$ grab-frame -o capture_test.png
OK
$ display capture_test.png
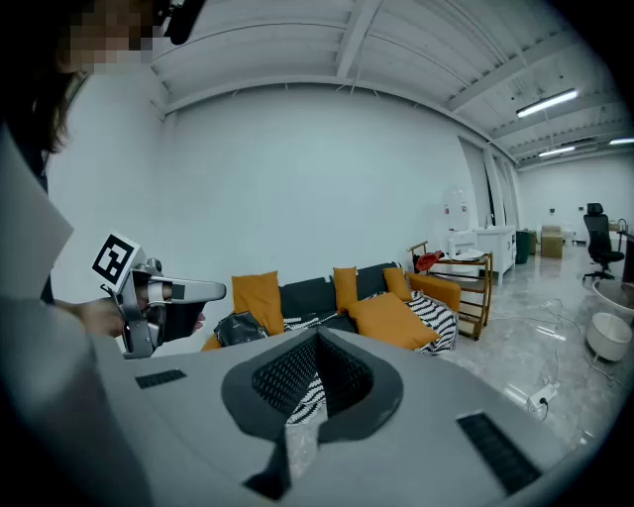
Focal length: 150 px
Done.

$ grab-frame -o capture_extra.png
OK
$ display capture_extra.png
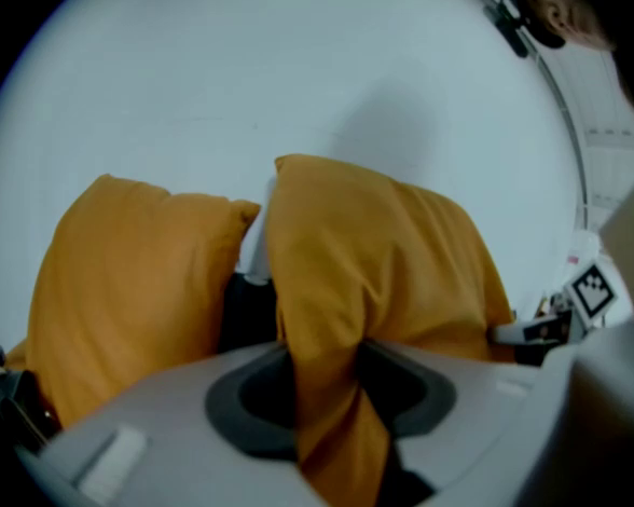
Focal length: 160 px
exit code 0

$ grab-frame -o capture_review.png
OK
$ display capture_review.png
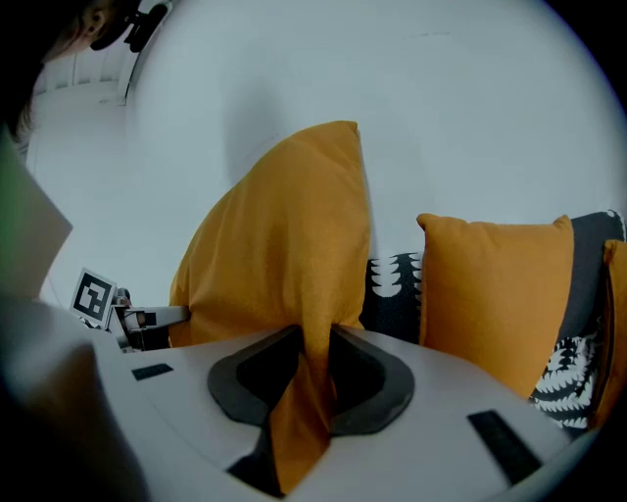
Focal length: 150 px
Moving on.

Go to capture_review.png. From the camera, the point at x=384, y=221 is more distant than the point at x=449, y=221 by eleven centimetres.
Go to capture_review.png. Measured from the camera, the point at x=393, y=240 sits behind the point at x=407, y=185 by four centimetres.
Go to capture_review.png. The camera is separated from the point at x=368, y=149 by twenty centimetres.
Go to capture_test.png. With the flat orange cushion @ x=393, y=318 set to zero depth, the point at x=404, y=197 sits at sixty-one centimetres.
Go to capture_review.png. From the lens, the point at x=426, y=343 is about thirteen centimetres away.
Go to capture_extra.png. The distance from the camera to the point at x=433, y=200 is seventeen centimetres.
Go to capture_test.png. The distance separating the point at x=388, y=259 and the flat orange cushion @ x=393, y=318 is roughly seventy-five centimetres.
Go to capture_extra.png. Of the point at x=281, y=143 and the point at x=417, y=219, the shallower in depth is the point at x=417, y=219.
